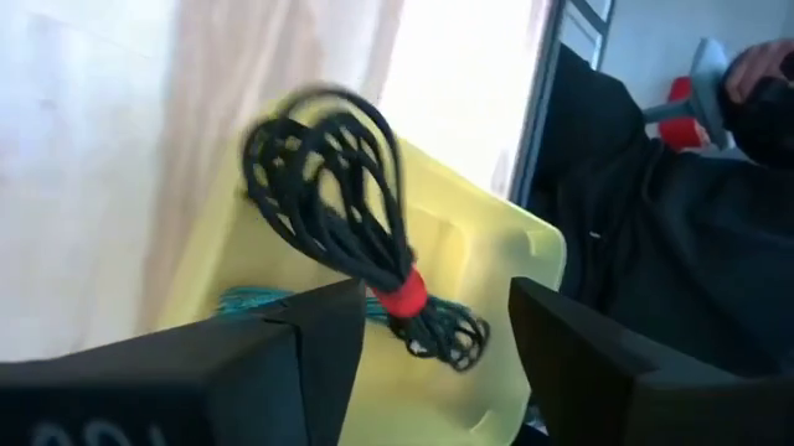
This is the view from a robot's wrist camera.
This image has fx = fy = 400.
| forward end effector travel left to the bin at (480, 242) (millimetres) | 147 |
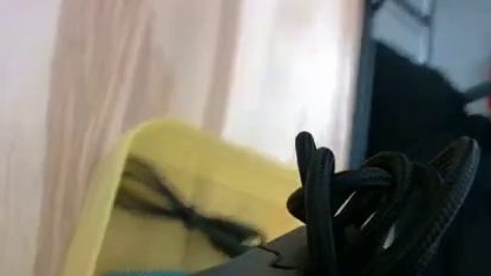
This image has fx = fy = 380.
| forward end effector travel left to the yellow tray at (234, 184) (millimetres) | 151 |
